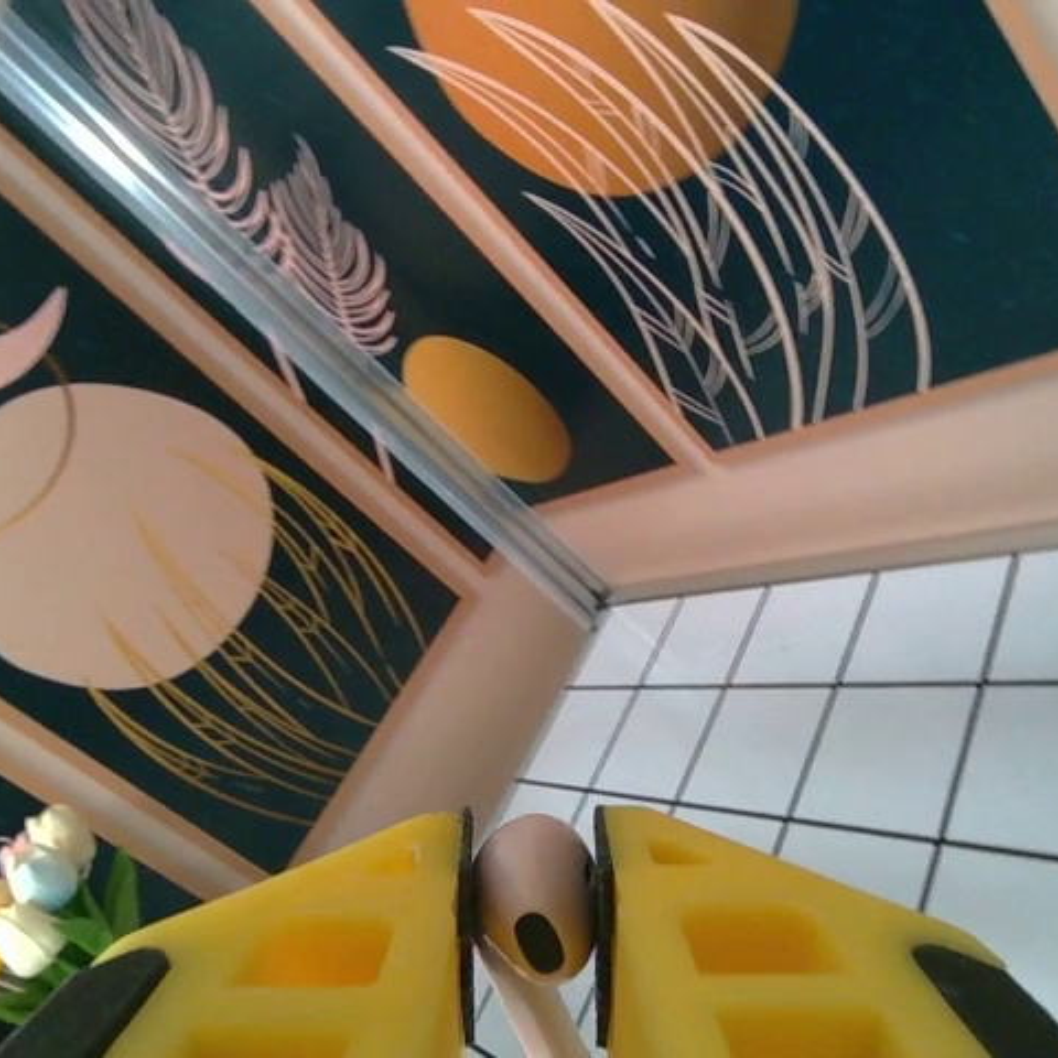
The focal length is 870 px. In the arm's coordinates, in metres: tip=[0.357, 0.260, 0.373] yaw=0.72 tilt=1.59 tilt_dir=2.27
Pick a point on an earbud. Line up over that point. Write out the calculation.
Earbud: pixel (534, 865)
Where the gripper would land: (536, 859)
Error right in the image ≈ 0.001 m
Error up in the image ≈ -0.003 m
Image right, in the arm's axes = (cos(yaw), sin(yaw)) = (cos(0.72), sin(0.72)) = (0.752, 0.659)
Image up, in the arm's axes = (-sin(yaw), cos(yaw)) = (-0.659, 0.752)
Move = error right × image right + error up × image up = 0.001 × (0.752, 0.659) + (-0.003) × (-0.659, 0.752) = (0.003, -0.002) m
Target = tip + move = (0.357, 0.260) + (0.003, -0.002) = (0.360, 0.258) m
Length of the move = √(0.003² + (-0.002)²) = 0.004 m
Lined up already (within 0.02 m)? 0.004 < 0.02, so yes
